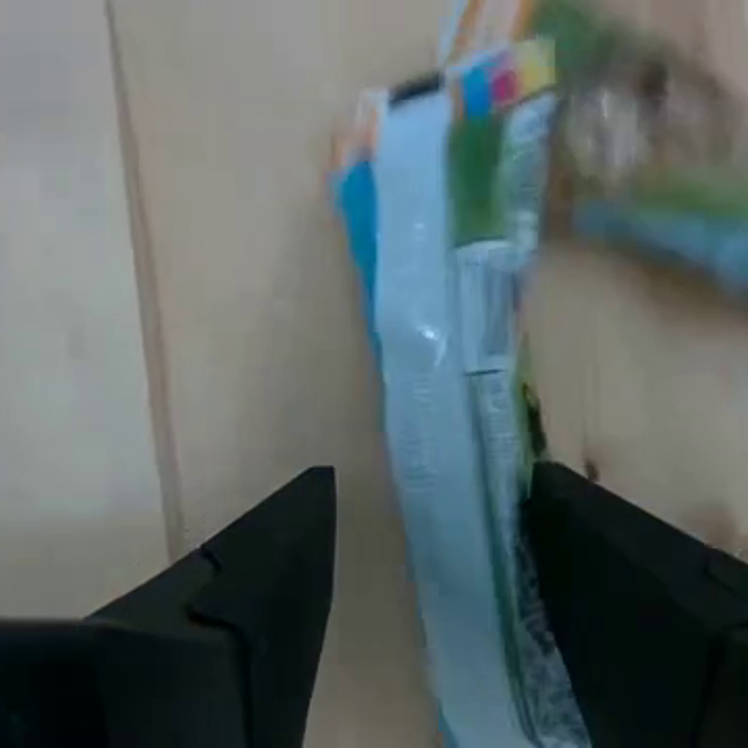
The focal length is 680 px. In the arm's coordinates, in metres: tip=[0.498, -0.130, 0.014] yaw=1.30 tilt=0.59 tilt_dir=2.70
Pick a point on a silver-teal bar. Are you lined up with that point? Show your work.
Silver-teal bar: at (451, 437)
Where the gripper would land: (438, 498)
Error right in the image ≈ -0.001 m
Error up in the image ≈ 0.008 m
Image right, in the arm's axes = (cos(yaw), sin(yaw)) = (cos(1.30), sin(1.30)) = (0.267, 0.964)
Image up, in the arm's axes = (-sin(yaw), cos(yaw)) = (-0.964, 0.267)
Move = error right × image right + error up × image up = -0.001 × (0.267, 0.964) + 0.008 × (-0.964, 0.267) = (-0.008, 0.001) m
New position = tip + move = (0.498, -0.130) + (-0.008, 0.001) = (0.490, -0.129) m
Length of the move = √((-0.008)² + 0.001²) = 0.008 m
Lined up (within 0.02 m)? 0.008 < 0.02, so yes
